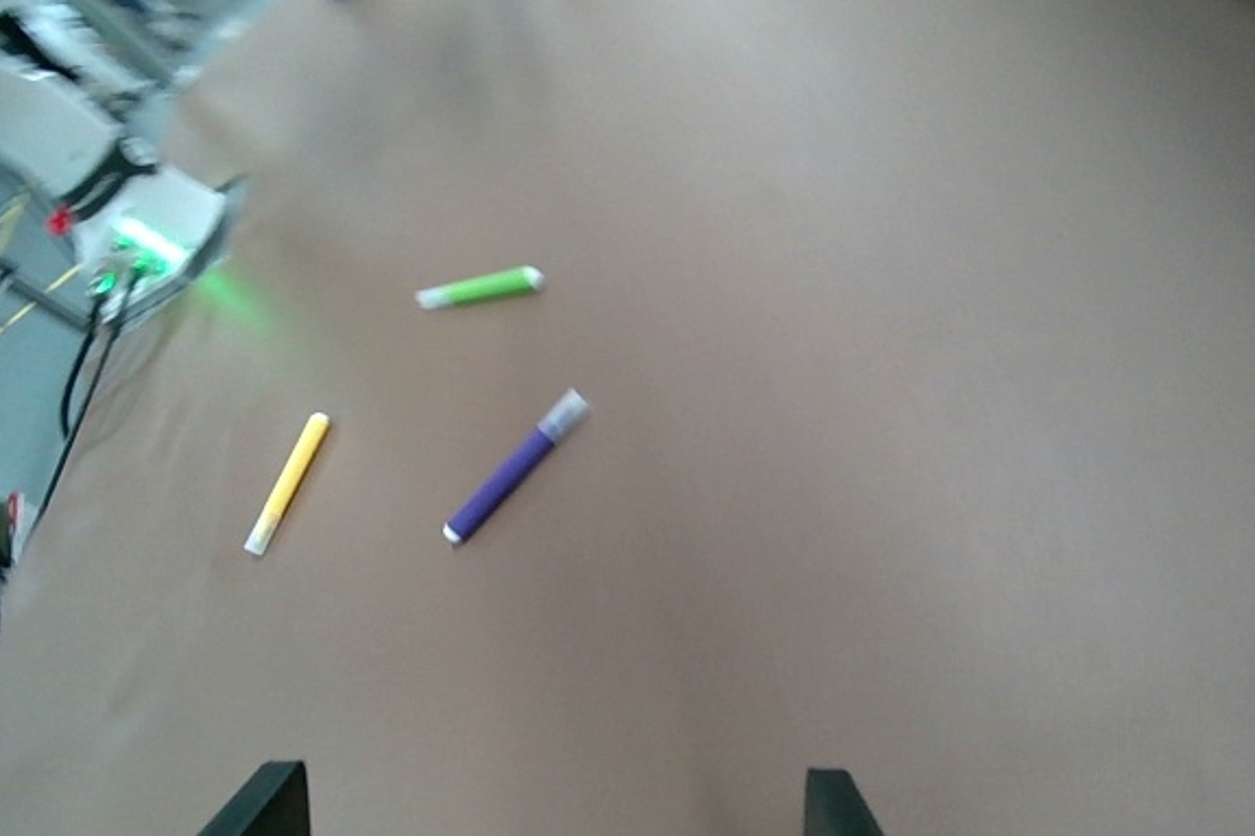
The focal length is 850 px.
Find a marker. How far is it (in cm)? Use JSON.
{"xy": [568, 411], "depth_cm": 57.4}
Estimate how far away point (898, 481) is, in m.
0.43
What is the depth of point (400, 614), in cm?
57.5
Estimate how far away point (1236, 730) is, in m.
0.31
